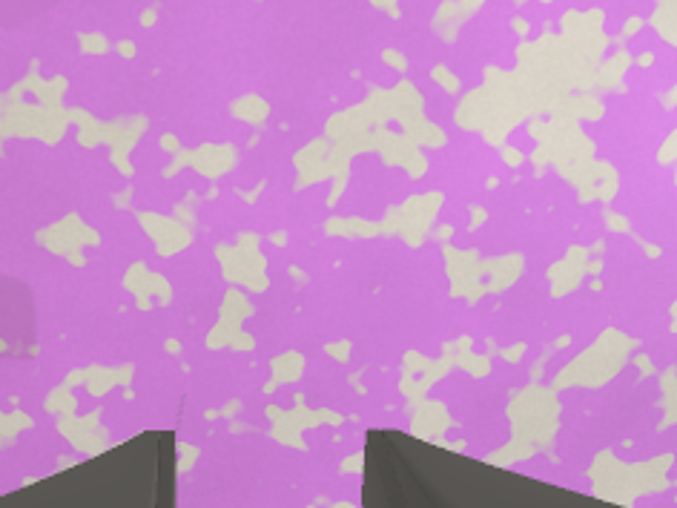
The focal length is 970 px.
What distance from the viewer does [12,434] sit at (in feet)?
0.518

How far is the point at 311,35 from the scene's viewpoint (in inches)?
5.60

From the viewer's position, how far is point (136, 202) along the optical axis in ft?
0.482

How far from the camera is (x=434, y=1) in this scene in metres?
0.143

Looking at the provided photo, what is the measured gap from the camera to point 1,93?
0.139 meters

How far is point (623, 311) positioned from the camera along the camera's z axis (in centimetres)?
16.4

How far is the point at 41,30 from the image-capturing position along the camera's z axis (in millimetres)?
136

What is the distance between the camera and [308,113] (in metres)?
0.146
